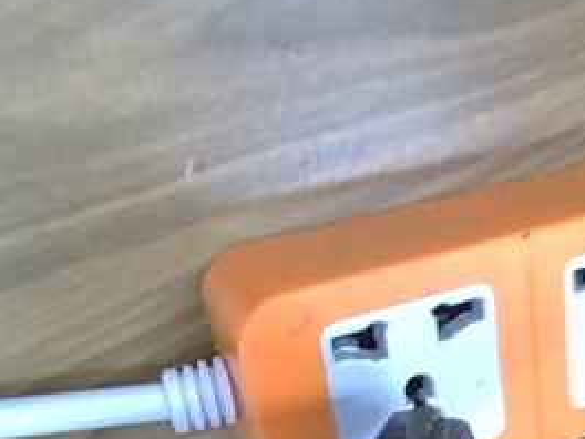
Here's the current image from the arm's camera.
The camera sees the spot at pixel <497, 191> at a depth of 18.1 centimetres.
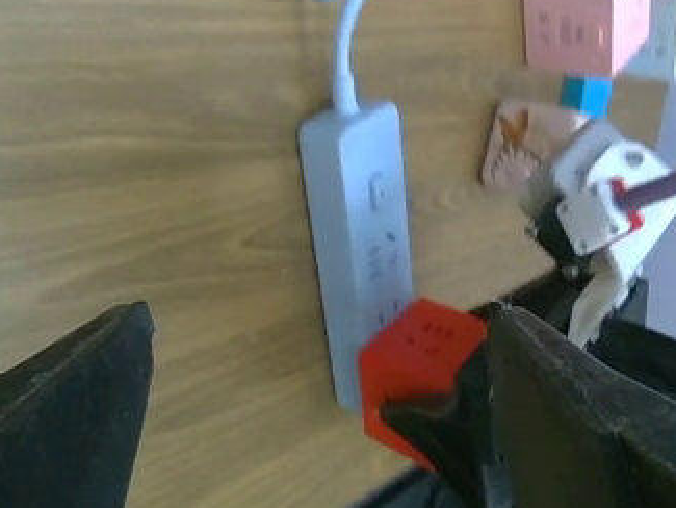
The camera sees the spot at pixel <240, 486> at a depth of 40.2 centimetres.
